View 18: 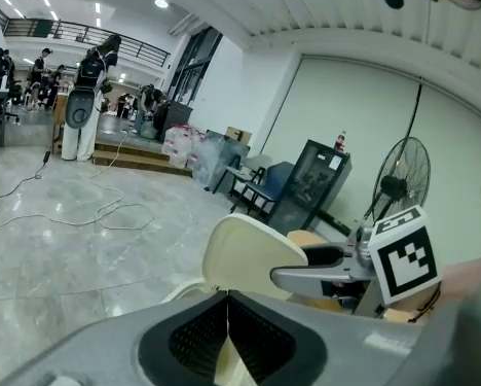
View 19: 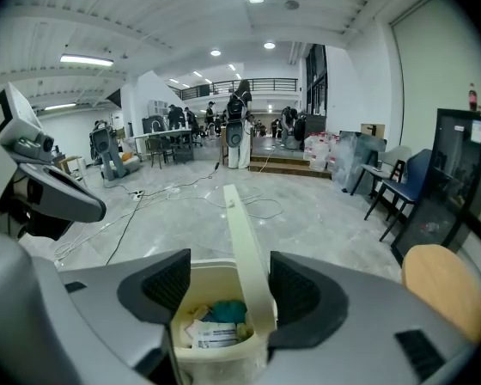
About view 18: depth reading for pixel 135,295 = 0.51 m.
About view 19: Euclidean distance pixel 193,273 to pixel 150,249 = 0.69 m.
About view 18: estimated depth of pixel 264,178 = 1.98 m.
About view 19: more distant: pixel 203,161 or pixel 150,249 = Pixel 203,161.
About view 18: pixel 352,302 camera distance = 0.13 m.
